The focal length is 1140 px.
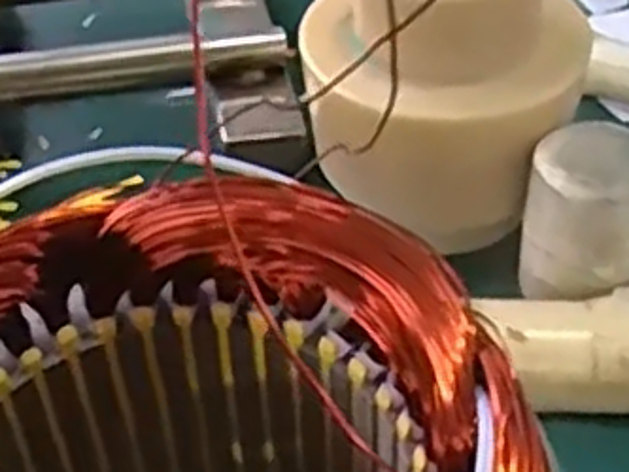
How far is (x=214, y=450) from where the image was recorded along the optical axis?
30.2 cm

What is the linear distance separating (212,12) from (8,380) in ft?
1.30

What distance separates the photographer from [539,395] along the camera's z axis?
0.40 meters

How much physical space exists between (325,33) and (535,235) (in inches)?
4.54

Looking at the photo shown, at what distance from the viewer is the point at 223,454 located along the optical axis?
304 millimetres

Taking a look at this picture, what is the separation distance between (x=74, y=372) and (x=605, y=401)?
0.21 m

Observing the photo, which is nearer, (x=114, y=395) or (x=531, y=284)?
(x=114, y=395)

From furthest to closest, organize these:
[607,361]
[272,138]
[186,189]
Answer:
[272,138]
[607,361]
[186,189]

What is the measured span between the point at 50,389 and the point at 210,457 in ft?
0.18

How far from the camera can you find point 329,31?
1.487ft

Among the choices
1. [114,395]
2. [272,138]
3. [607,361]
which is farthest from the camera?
[272,138]

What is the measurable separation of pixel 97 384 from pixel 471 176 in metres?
0.21

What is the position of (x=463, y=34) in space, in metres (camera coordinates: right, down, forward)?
(0.054, -0.073, 0.413)

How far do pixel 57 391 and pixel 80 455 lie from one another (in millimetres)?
22

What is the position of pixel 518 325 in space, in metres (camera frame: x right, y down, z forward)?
(0.074, 0.032, 0.414)

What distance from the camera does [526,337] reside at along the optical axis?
40.9cm

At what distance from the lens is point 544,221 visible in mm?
421

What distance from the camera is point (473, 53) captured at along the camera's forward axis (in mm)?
419

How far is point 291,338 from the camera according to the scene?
26.2cm

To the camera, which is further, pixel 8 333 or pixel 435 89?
pixel 435 89

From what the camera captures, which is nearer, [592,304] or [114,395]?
[114,395]

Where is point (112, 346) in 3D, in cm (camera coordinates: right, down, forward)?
(-4.8, 2.6, 26.7)

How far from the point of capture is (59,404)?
271mm
